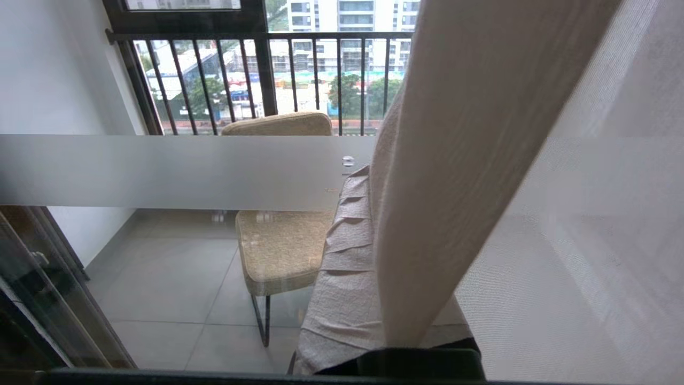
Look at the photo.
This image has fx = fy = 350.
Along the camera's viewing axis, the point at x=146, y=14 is 1736 mm out.
